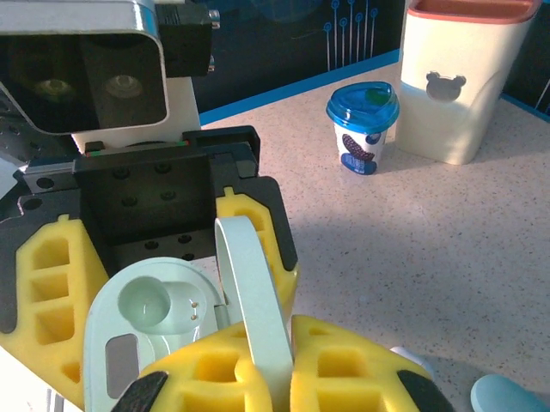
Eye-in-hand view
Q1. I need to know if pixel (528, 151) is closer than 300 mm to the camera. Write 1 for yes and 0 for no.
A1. 0

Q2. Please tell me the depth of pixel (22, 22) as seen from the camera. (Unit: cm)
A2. Roughly 7.6 cm from the viewpoint.

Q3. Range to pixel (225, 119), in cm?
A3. About 67.3 cm from the camera.

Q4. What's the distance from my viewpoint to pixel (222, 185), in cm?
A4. It's about 13.2 cm away.

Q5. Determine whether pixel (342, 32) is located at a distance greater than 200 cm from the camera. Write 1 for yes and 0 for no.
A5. 0

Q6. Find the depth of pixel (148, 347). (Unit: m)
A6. The depth is 0.090 m.

